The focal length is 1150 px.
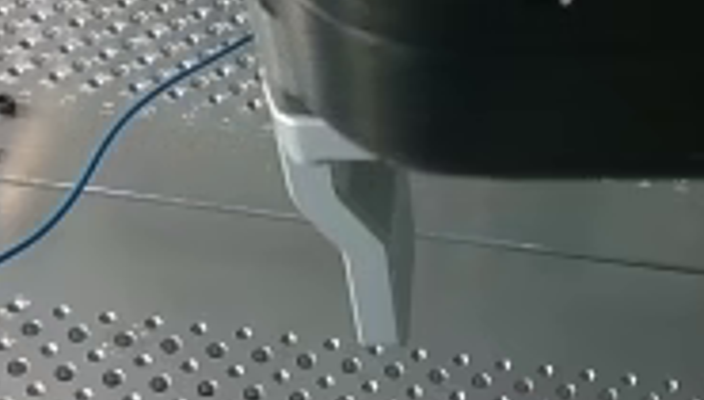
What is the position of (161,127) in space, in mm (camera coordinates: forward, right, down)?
(618, -96, -36)

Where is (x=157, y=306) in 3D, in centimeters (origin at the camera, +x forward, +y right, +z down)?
(54.8, -8.8, 4.9)

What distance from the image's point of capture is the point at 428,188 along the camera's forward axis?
0.599 m

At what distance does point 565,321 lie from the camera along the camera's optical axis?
54.9cm

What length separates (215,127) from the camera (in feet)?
2.032

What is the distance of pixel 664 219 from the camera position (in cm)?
59.1

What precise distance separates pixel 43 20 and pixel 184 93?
0.091 metres

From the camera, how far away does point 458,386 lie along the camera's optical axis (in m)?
0.525

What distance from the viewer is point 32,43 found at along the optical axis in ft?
2.133

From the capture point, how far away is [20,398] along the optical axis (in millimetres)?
517

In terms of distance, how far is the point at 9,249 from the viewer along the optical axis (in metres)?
0.565

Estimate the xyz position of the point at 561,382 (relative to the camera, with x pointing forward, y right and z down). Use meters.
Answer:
(0.527, 0.097, 0.085)

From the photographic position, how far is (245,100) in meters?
0.632
